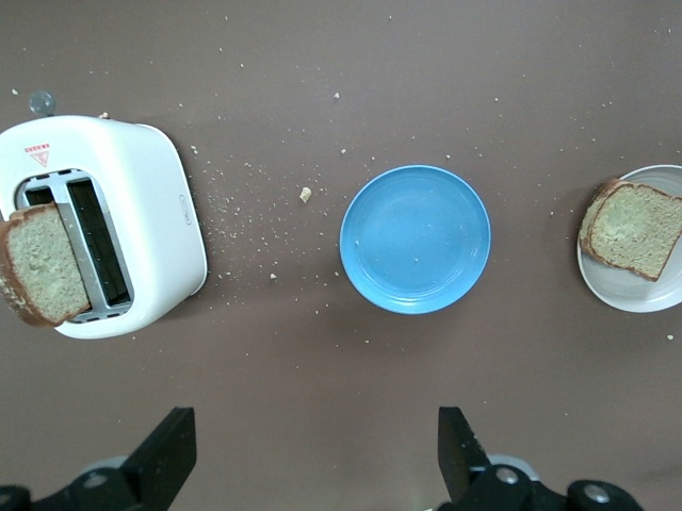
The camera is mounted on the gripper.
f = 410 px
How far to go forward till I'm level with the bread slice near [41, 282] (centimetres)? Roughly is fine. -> 20 centimetres.
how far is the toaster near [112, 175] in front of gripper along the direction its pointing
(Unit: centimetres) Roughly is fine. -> 24 centimetres.
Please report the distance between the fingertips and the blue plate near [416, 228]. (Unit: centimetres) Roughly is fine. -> 42 centimetres.
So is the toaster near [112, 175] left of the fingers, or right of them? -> Left.
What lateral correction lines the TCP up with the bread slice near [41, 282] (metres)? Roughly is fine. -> Left: 0.26 metres.
